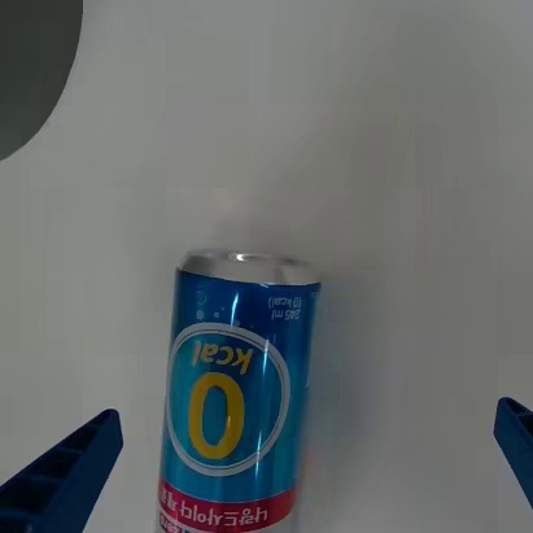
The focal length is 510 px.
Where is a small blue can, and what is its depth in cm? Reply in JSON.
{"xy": [232, 446], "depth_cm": 16.7}
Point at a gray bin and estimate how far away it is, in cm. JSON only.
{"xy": [26, 26], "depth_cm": 21.7}
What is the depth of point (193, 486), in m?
0.17
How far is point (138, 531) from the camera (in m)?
0.25
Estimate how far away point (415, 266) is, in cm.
19.0
